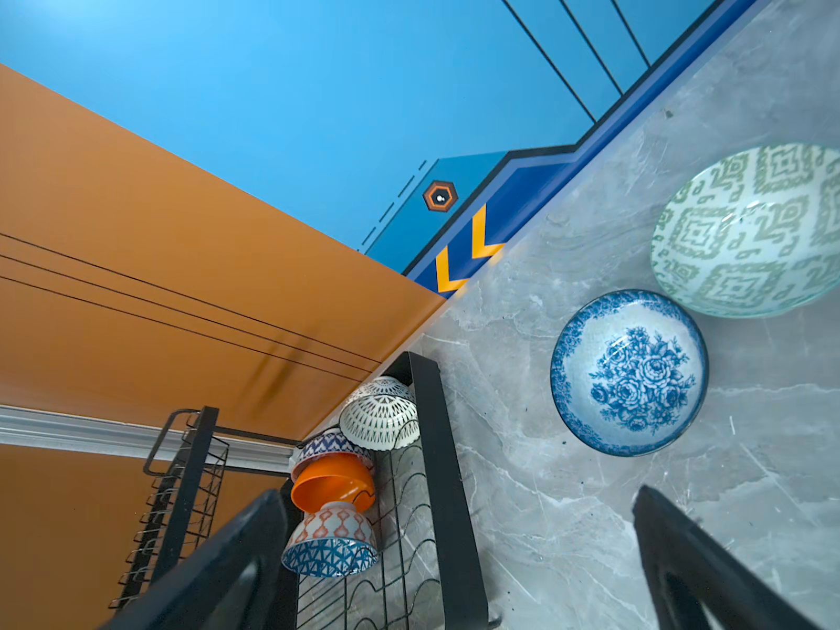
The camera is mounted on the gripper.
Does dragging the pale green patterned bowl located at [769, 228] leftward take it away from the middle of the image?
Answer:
no
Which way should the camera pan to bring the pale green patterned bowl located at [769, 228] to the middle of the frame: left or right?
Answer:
right
